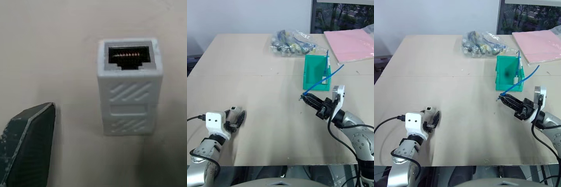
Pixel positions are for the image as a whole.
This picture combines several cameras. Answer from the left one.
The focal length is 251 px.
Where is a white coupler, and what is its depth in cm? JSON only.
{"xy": [128, 84], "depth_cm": 8.1}
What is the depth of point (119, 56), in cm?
8.5
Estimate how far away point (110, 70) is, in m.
0.080
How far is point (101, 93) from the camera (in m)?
0.083
